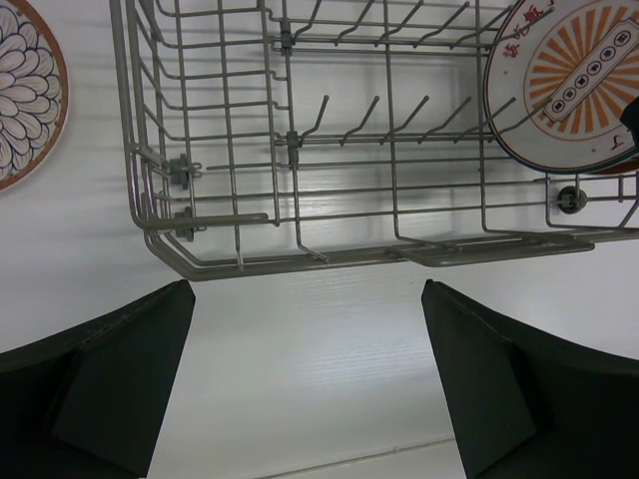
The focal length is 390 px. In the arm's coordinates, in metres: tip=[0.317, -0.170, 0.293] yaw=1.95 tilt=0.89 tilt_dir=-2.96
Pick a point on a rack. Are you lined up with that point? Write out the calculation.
Rack: at (250, 185)
Where the gripper would land if lowered vertically: (269, 264)
Gap right in the image ≈ -0.005 m
Gap up in the image ≈ 0.075 m
Image right, in the arm's axes = (cos(yaw), sin(yaw)) = (cos(1.95), sin(1.95)) = (-0.370, 0.929)
Image up, in the arm's axes = (-sin(yaw), cos(yaw)) = (-0.929, -0.370)
Move = gap right × image right + gap up × image up = -0.005 × (-0.370, 0.929) + 0.075 × (-0.929, -0.370) = (-0.068, -0.032) m
New position = tip + move = (0.317, -0.170) + (-0.068, -0.032) = (0.249, -0.202) m
Distance to move = √((-0.068)² + (-0.032)²) = 0.075 m
Lined up (within 0.02 m)? 0.075 ≥ 0.02, so no
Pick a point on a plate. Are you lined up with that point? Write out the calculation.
Plate: at (564, 70)
Where the gripper would land if lowered vertically: (269, 264)
Gap right in the image ≈ 0.296 m
Gap up in the image ≈ 0.181 m
Image right, in the arm's axes = (cos(yaw), sin(yaw)) = (cos(1.95), sin(1.95)) = (-0.370, 0.929)
Image up, in the arm's axes = (-sin(yaw), cos(yaw)) = (-0.929, -0.370)
Move = gap right × image right + gap up × image up = 0.296 × (-0.370, 0.929) + 0.181 × (-0.929, -0.370) = (-0.278, 0.208) m
New position = tip + move = (0.317, -0.170) + (-0.278, 0.208) = (0.039, 0.038) m
Distance to move = √((-0.278)² + 0.208²) = 0.347 m
Lined up (within 0.02 m)? 0.347 ≥ 0.02, so no
